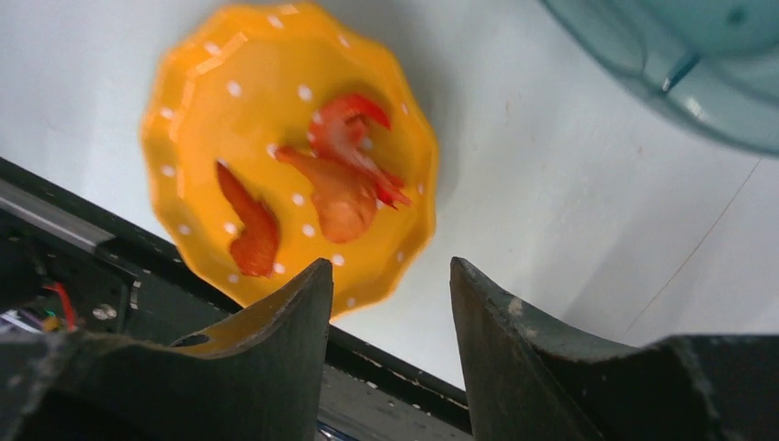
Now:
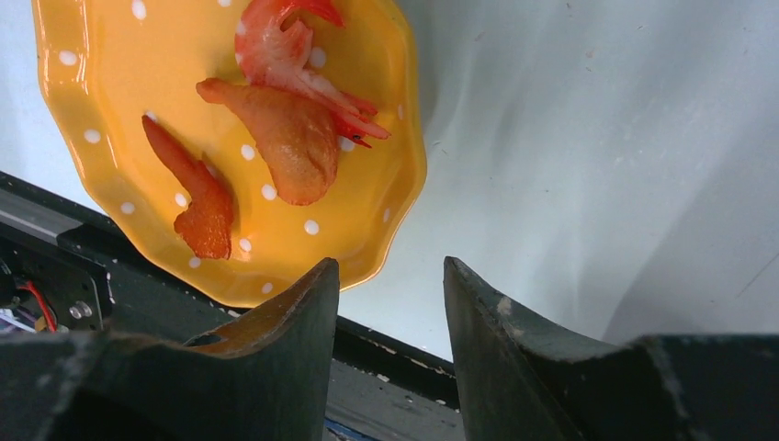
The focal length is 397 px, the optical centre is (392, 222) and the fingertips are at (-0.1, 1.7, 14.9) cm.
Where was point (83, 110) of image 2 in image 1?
[166, 151]
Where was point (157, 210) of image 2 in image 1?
[209, 235]
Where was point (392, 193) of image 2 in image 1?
[406, 242]
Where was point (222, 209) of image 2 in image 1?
[272, 239]
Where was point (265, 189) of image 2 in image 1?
[306, 228]
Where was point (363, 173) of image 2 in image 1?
[386, 226]
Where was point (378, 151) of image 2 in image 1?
[401, 212]
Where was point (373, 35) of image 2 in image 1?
[408, 136]
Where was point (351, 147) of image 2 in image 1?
[383, 207]
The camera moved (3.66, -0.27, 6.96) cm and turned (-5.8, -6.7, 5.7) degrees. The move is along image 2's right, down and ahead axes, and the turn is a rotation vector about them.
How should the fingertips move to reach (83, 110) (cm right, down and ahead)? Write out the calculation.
In image 1: (166, 151)
Lens distortion: small
With the camera's turn undone = (166, 151) rotated by (5.8, 6.7, -5.7) degrees = (213, 134)
Disparity in x = 213 - 83 = 130 px
Pixels from centre = 213 - 392 = -179 px
Depth = (focal length * move right - pixels from centre * move ahead) / disparity = (397 * 3.66 - (-179) * 6.96) / 130 = (1453.02 - (-1245.84)) / 130 = 2698.86 / 130 = 20.8 cm
Right of the camera ≈ -16.5 cm
Down from the camera ≈ -5.9 cm
From the fingertips = (right, down, depth) - fingertips = (-16.5, -5.9, 20.8) - (-0.1, 1.7, 14.9) = (-16.4, -7.6, 5.9) cm
Would the fingertips close on that exact spot? no
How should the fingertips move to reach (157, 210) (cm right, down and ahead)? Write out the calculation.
In image 1: (209, 235)
Lens distortion: small
With the camera's turn undone = (209, 235) rotated by (5.8, 6.7, -5.7) degrees = (263, 210)
Disparity in x = 263 - 157 = 106 px
Pixels from centre = 263 - 392 = -129 px
Depth = (focal length * move right - pixels from centre * move ahead) / disparity = (397 * 3.66 - (-129) * 6.96) / 106 = (1453.02 - (-897.84)) / 106 = 2350.86 / 106 = 22.2 cm
Right of the camera ≈ -13.3 cm
Down from the camera ≈ -0.6 cm
From the fingertips = (right, down, depth) - fingertips = (-13.3, -0.6, 22.2) - (-0.1, 1.7, 14.9) = (-13.2, -2.3, 7.3) cm
Would the fingertips close on that exact spot? no
